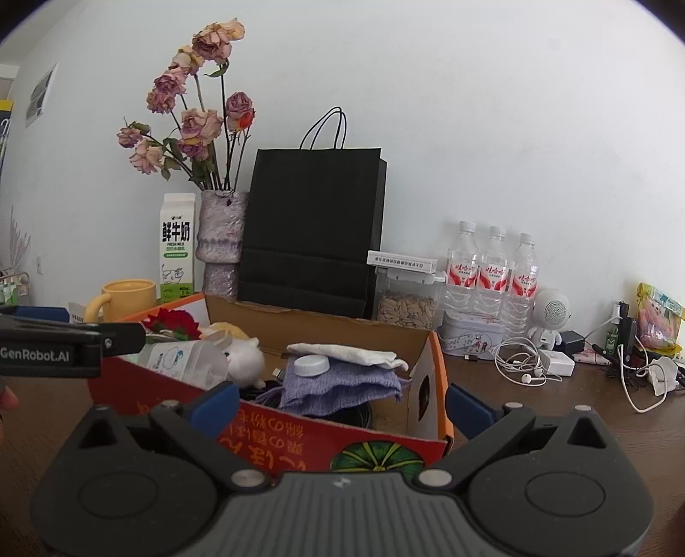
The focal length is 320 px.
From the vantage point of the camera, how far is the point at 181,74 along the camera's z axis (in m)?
0.402

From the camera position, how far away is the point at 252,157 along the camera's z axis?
0.656m

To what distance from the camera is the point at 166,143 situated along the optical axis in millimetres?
541

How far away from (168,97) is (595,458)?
0.774 metres

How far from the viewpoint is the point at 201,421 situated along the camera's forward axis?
0.095 meters

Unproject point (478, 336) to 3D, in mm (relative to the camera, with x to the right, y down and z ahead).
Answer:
(223, 45, 493)

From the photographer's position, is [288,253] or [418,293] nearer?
[418,293]

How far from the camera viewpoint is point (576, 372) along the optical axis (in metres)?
0.458

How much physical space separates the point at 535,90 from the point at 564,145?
0.139 meters

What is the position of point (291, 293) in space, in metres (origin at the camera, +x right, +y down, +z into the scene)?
(-0.096, -0.029, 0.582)

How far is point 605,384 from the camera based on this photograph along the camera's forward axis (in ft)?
1.332

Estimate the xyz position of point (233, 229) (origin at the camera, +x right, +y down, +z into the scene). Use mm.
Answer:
(-218, -158, 591)

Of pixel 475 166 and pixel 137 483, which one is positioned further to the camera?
pixel 475 166

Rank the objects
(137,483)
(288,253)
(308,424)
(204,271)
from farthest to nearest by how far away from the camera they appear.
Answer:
(204,271), (288,253), (308,424), (137,483)

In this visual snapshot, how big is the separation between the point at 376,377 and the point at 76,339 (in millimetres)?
189

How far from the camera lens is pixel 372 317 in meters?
0.573

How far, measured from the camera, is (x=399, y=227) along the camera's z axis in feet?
2.028

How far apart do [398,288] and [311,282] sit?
15.5cm

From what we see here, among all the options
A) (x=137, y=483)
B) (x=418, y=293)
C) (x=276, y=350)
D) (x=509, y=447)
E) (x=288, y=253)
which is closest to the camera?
(x=137, y=483)

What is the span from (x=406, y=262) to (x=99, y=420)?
438mm

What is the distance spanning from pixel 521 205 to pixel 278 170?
1.588ft

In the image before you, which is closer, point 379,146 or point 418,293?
point 418,293

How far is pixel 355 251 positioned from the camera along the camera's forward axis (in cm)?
53.4
